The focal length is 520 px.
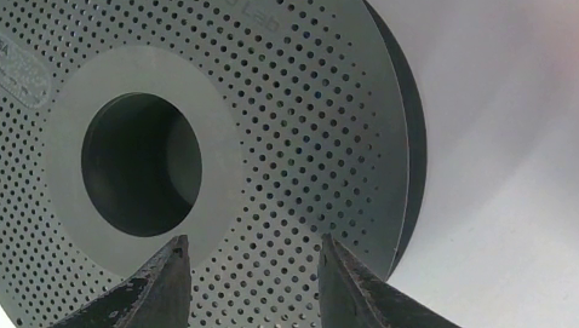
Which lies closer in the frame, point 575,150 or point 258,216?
point 258,216

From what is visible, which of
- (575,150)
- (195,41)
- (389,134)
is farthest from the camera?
(575,150)

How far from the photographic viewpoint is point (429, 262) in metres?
0.226

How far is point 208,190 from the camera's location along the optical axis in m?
0.185

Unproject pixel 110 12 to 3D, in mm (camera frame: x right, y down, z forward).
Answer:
(-67, -56, 193)

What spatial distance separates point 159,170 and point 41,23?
0.074 m

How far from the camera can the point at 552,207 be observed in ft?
0.686

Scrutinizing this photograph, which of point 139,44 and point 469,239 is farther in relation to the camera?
point 469,239

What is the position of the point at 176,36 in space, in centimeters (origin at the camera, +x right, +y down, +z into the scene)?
(-4.0, -4.5, 18.5)

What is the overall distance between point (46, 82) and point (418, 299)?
180 millimetres

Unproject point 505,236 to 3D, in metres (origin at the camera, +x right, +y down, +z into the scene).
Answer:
(0.087, 0.030, 0.215)

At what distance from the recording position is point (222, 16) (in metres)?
0.179

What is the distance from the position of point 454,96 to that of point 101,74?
141 mm

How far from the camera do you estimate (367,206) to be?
166mm

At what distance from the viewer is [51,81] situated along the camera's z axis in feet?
0.672

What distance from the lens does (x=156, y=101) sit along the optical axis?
0.212 meters

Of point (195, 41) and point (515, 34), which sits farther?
point (515, 34)

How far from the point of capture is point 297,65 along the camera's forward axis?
0.171m

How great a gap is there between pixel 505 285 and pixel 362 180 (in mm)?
94

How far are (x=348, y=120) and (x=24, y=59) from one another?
0.447ft

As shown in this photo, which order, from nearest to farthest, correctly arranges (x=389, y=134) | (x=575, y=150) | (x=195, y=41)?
(x=389, y=134) → (x=195, y=41) → (x=575, y=150)

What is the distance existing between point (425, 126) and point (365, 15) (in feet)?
0.245

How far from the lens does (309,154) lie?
0.171 metres
